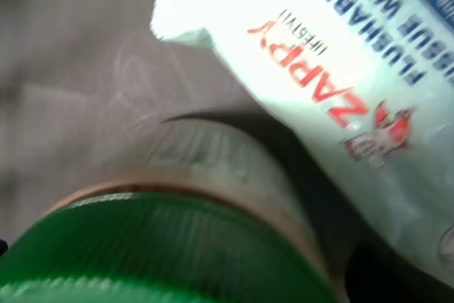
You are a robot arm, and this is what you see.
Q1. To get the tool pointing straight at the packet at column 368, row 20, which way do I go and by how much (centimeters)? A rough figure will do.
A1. right: 4cm, up: 6cm

